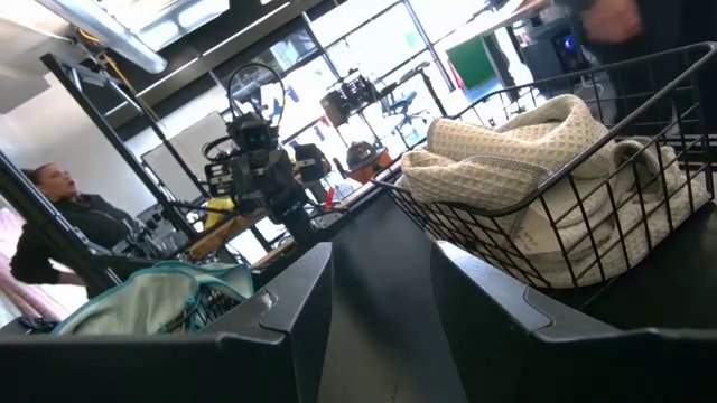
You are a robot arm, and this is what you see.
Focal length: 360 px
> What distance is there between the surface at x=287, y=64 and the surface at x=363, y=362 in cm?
Just about 424.5cm.
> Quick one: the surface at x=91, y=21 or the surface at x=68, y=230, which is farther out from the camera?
The surface at x=91, y=21, it's more distant.
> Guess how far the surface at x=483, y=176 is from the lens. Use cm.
24.1cm.
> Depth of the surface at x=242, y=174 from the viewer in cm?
It's about 56.9cm away.
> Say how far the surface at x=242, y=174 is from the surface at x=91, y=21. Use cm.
343.2cm
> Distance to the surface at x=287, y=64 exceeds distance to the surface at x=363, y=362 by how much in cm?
My estimate is 380.3cm.
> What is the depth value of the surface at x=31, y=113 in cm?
Maybe 341.3cm.
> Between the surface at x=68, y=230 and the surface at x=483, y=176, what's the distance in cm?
Around 73.3cm, point to point.
